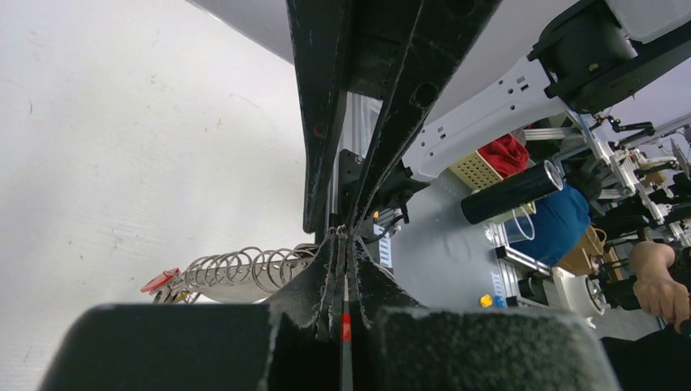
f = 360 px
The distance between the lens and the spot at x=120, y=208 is 36.6 centimeters.
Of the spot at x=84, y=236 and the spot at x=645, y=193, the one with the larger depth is the spot at x=645, y=193.
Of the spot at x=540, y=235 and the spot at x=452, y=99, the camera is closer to the spot at x=452, y=99.
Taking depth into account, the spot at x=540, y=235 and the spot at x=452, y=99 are 51.5 centimeters apart.
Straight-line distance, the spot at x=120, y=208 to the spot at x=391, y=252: 41.0 centimeters.
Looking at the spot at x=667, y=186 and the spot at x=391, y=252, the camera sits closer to the spot at x=391, y=252.
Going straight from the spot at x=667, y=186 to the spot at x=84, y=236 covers 418.5 centimeters.
